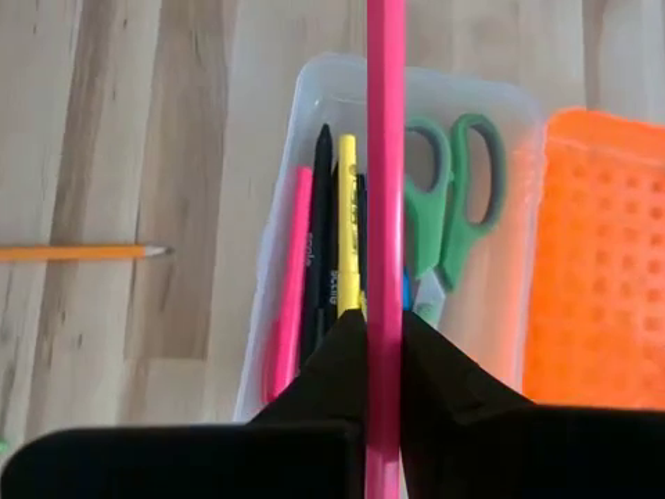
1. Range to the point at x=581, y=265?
Approximately 26.2 centimeters
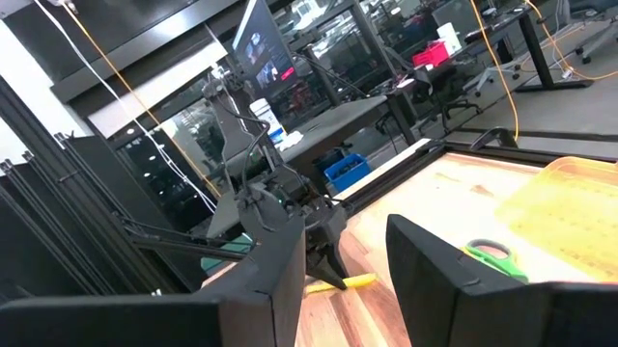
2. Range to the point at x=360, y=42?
Approximately 352.8 centimeters
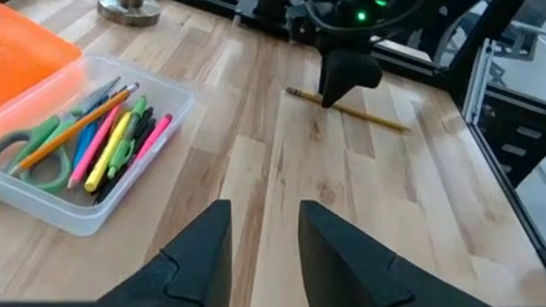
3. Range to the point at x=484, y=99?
Approximately 80.5 centimeters
